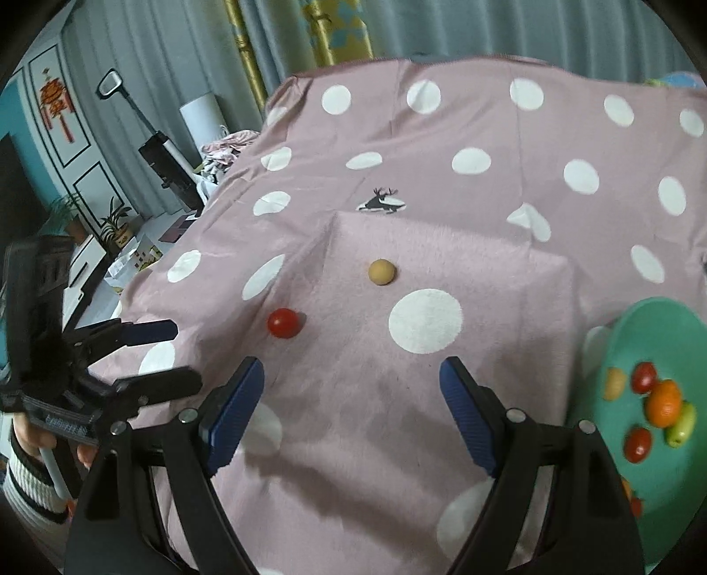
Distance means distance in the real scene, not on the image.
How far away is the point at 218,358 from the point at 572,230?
43.5 cm

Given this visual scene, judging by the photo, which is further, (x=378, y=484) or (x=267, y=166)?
(x=267, y=166)

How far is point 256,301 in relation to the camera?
26.5cm

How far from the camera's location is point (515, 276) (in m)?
0.23

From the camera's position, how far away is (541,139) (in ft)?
1.09

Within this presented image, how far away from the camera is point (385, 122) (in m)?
0.46

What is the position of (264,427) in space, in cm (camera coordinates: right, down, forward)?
(-7.8, 12.0, 20.2)

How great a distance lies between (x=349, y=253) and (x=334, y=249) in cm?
1.9

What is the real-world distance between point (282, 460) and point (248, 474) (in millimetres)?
35

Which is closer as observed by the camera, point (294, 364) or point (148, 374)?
point (148, 374)

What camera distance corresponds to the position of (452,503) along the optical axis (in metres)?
0.13

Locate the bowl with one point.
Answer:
(641, 336)

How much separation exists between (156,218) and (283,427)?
2329 mm

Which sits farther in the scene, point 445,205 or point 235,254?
point 235,254

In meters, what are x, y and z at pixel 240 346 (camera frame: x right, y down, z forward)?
(-0.112, 0.056, 0.243)

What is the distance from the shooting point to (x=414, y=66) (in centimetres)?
37.9

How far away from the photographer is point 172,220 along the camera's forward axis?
1590mm

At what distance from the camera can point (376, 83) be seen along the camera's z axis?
16.94 inches
